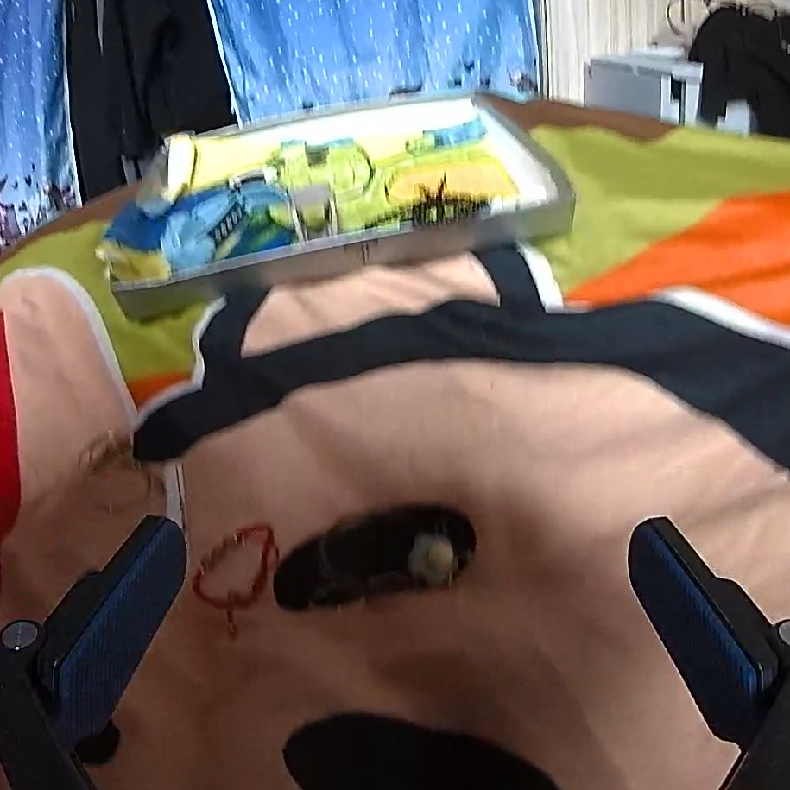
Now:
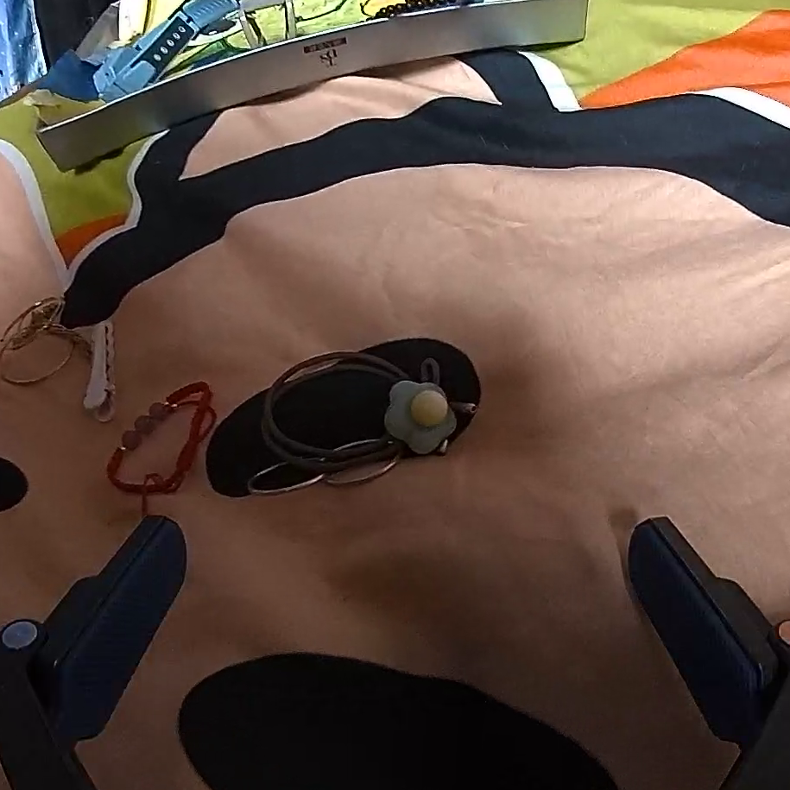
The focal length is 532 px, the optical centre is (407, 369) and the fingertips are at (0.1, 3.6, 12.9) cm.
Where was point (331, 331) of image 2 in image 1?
[366, 493]
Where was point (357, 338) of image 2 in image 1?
[387, 500]
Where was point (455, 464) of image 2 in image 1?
[458, 595]
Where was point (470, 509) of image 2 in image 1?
[468, 625]
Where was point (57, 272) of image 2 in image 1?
[126, 410]
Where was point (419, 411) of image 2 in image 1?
[433, 555]
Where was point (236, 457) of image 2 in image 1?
[297, 583]
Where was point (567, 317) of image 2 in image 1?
[540, 491]
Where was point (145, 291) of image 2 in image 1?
[211, 444]
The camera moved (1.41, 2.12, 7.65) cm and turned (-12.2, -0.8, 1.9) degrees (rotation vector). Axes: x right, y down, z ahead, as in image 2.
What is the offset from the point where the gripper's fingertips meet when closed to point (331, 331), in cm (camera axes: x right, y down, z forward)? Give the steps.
Match in image 1: (366, 493)
Lens distortion: small
With the camera's turn undone = (366, 493) rotated by (12.2, 0.8, -1.9) degrees = (377, 379)
Shift in y = 379 - 331 = 48 px
Pixels from centre = 379 - 369 = 10 px
Depth = (focal length * move down - pixels from centre * move ahead) / shift = (532 * 2.12 - 10 * 7.65) / 48 = (1127.84 - 76.5) / 48 = 1051.34 / 48 = 21.9 cm
Right of the camera = (x - centre x) * depth / focal length = (331 - 407) * 21.9 / 532 = -3.1 cm
Down from the camera = (y - centre y) * depth / focal length = (331 - 369) * 21.9 / 532 = -1.6 cm
From the fingertips = (right, down, depth) - fingertips = (-3.1, -1.6, 21.9) - (0.1, 3.6, 12.9) = (-3.2, -5.2, 9.0) cm
Is that point where the fingertips would close? no
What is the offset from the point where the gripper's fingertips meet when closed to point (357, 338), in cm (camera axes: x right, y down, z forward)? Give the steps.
Match in image 1: (387, 500)
Lens distortion: too large to triangulate
Estimated depth ~ 20.4 cm
Right of the camera = (x - centre x) * depth / focal length = (357 - 407) * 20.4 / 532 = -1.9 cm
Down from the camera = (y - centre y) * depth / focal length = (338 - 369) * 20.4 / 532 = -1.2 cm
From the fingertips = (right, down, depth) - fingertips = (-1.9, -1.2, 20.4) - (0.1, 3.6, 12.9) = (-2.0, -4.8, 7.5) cm
Is that point where the fingertips would close? no
